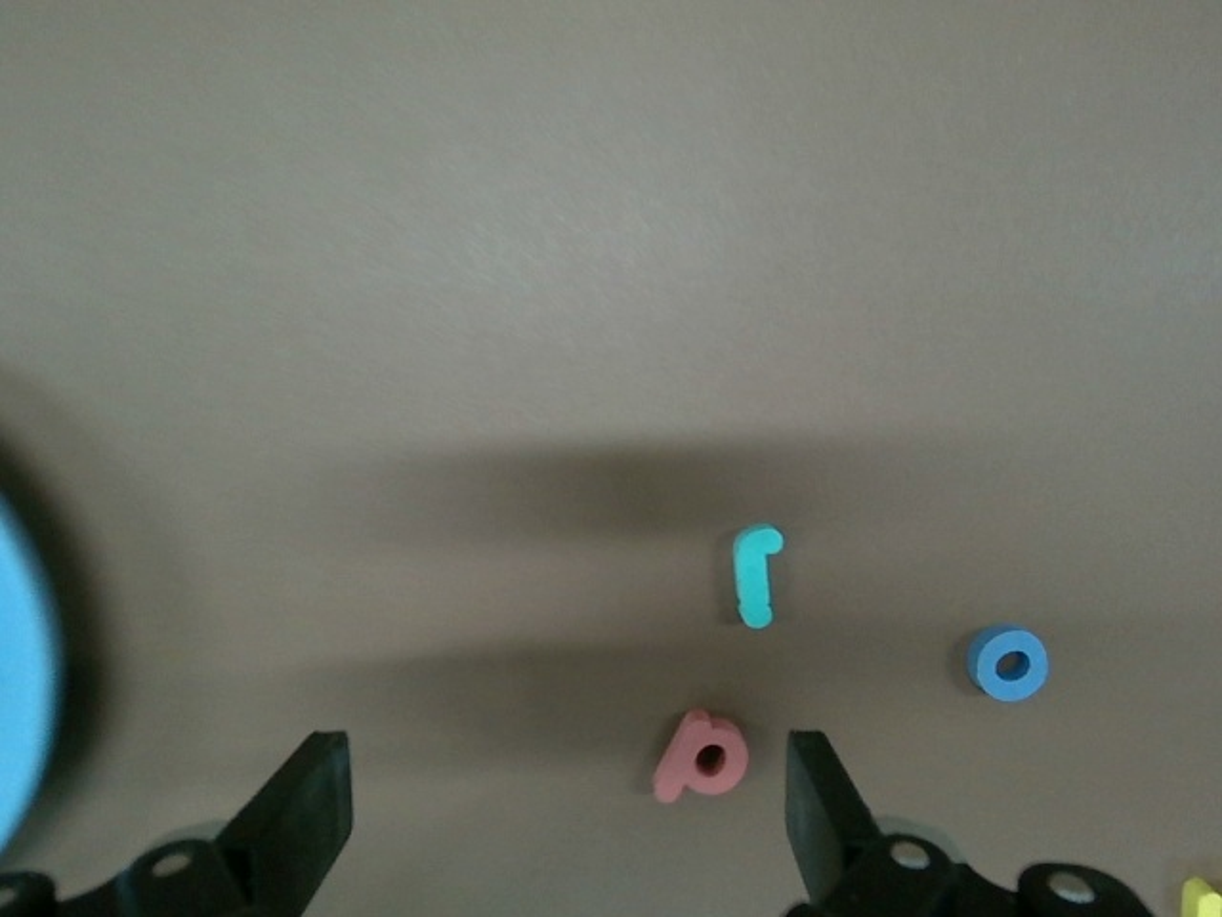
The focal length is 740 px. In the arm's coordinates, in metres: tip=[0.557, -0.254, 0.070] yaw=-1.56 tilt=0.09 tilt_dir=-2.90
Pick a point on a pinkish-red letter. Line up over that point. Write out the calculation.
Pinkish-red letter: pixel (703, 753)
Spot straight below the gripper: (580, 608)
Error right in the picture ≈ 0.041 m
Error up in the picture ≈ -0.053 m
Picture right, in the arm's axes = (cos(yaw), sin(yaw)) = (cos(-1.56), sin(-1.56)) = (0.011, -1.000)
Picture up, in the arm's axes = (-sin(yaw), cos(yaw)) = (1.000, 0.011)
Move = error right × picture right + error up × picture up = 0.041 × (0.011, -1.000) + (-0.053) × (1.000, 0.011) = (-0.053, -0.042) m
Goal = tip + move = (0.557, -0.254) + (-0.053, -0.042) = (0.504, -0.296) m
Length of the move = √((-0.053)² + (-0.042)²) = 0.068 m
Lined up before moving (within 0.02 m)? 0.068 ≥ 0.02, so no
